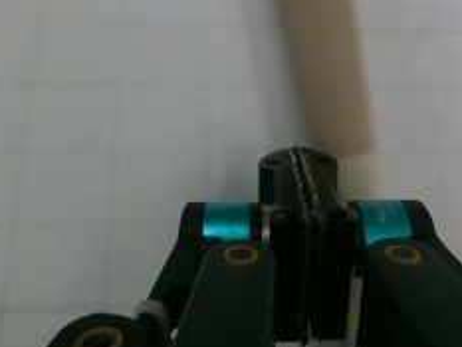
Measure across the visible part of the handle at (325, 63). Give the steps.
True size ≈ 2.2 cm
Edges: (291, 69), (362, 58)
Size in pixels = sqrt((362 - 291)^2 + (69 - 58)^2) = 72 px
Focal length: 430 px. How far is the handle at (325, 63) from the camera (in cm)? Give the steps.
Distance from the camera = focal length * true size / size in pixels = 430 * 2.2 / 72 = 13.1 cm
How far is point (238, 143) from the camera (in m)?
0.117
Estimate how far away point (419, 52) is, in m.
0.131
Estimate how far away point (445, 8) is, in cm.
13.6
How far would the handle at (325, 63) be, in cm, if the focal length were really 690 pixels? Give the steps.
Distance from the camera = focal length * true size / size in pixels = 690 * 2.2 / 72 = 21.1 cm
